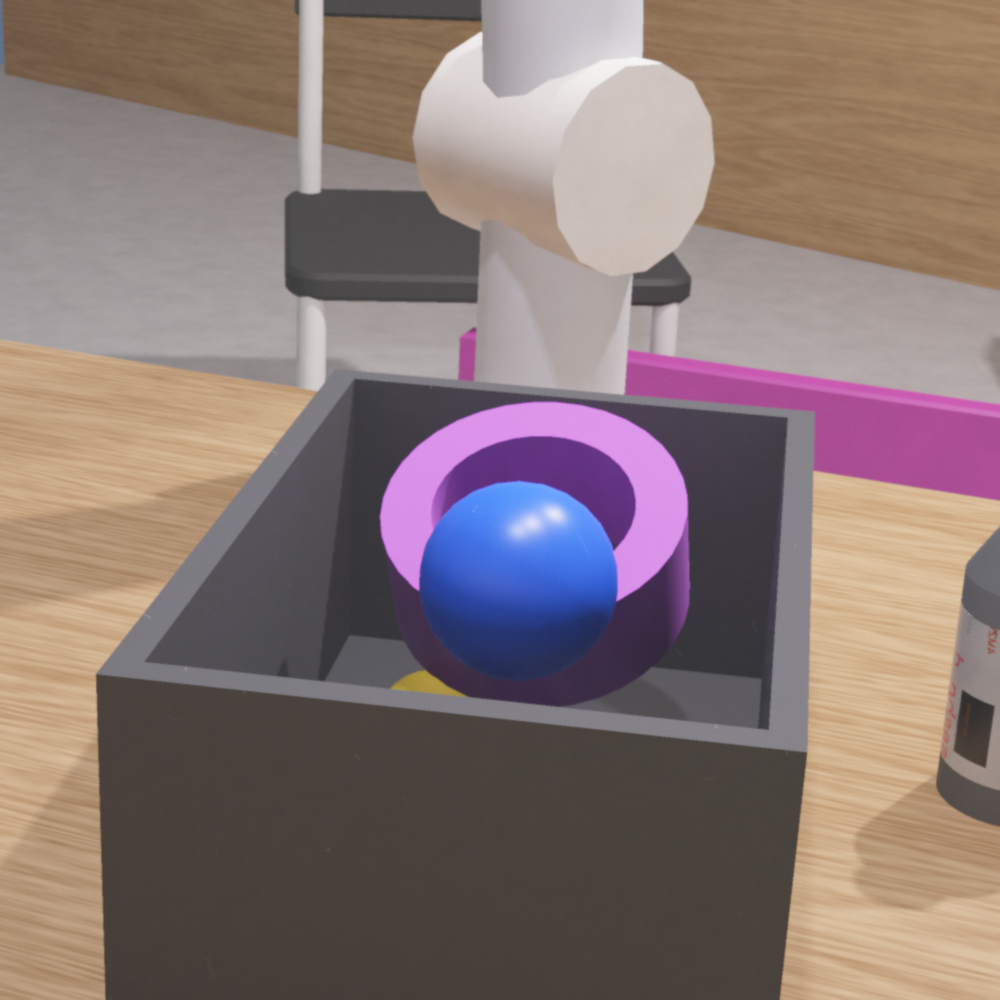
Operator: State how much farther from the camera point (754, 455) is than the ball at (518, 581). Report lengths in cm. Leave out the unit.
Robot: 17.9
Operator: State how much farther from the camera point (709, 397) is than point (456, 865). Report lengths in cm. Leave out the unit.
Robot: 151.9
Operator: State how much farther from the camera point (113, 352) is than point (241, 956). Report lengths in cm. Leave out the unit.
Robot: 277.7
